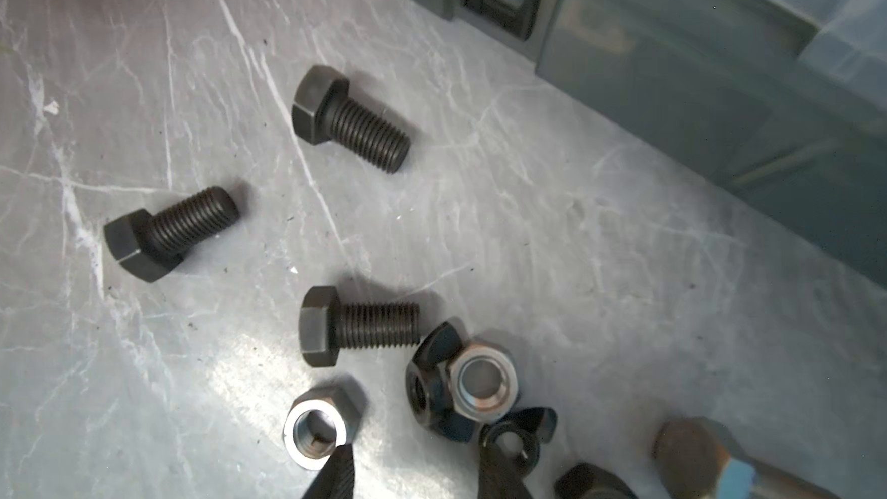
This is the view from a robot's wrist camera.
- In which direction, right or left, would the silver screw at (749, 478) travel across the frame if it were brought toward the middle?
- Left
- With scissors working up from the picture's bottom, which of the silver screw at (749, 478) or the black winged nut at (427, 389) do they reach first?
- The silver screw
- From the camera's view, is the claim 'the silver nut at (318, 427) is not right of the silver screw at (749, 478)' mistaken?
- No
